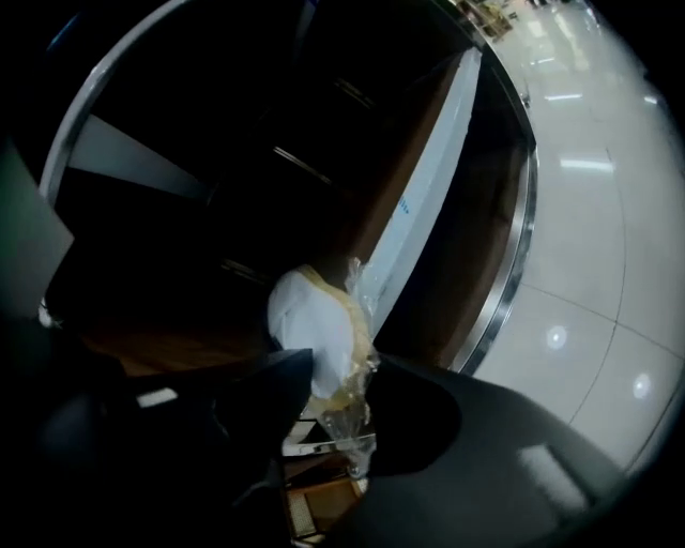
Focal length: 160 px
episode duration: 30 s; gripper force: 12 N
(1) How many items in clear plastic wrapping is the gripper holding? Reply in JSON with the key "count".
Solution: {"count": 1}
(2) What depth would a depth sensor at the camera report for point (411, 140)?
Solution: The camera is 17 cm from point (411, 140).
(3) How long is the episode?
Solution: 30 s
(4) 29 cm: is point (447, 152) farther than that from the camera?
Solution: No
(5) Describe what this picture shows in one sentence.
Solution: A dark gripper holds a white item with a tan edge in clear plastic wrapping, in front of a dark space with a long white panel, with a shiny pale tiled floor to the right.
